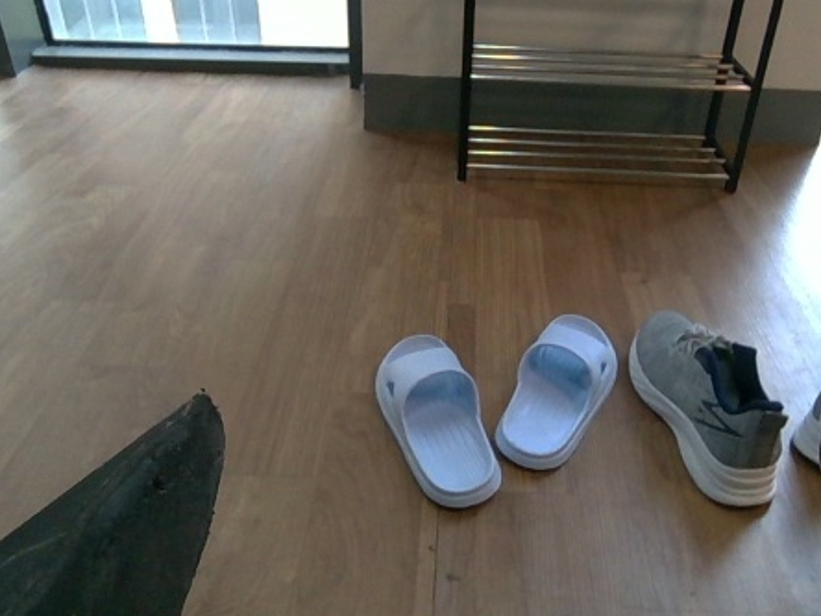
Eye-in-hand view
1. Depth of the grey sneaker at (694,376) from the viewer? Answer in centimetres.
The range from the camera to the grey sneaker at (694,376) is 77.4 centimetres.
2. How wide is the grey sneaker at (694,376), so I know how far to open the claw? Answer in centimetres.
The breadth of the grey sneaker at (694,376) is about 9.9 centimetres.
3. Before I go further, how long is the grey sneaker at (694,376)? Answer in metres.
The span of the grey sneaker at (694,376) along its longest direction is 0.228 metres.
